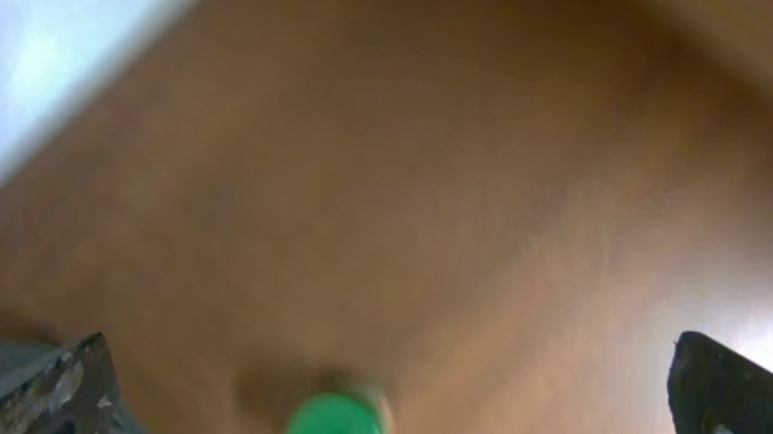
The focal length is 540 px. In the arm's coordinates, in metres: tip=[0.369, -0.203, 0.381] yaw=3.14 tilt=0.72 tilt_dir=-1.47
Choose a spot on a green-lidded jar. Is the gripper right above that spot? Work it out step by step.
Green-lidded jar: pixel (341, 423)
Spot straight below the gripper: (439, 331)
Gap right in the picture ≈ -0.069 m
Gap up in the picture ≈ -0.061 m
Picture right, in the arm's axes = (cos(yaw), sin(yaw)) = (cos(3.14), sin(3.14)) = (-1.000, 0.002)
Picture up, in the arm's axes = (-sin(yaw), cos(yaw)) = (-0.002, -1.000)
Move = gap right × picture right + gap up × picture up = -0.069 × (-1.000, 0.002) + (-0.061) × (-0.002, -1.000) = (0.069, 0.061) m
Target = tip + move = (0.369, -0.203) + (0.069, 0.061) = (0.438, -0.142) m
Length of the move = √(0.069² + 0.061²) = 0.092 m
Lined up (within 0.02 m)? 0.092 ≥ 0.02, so no
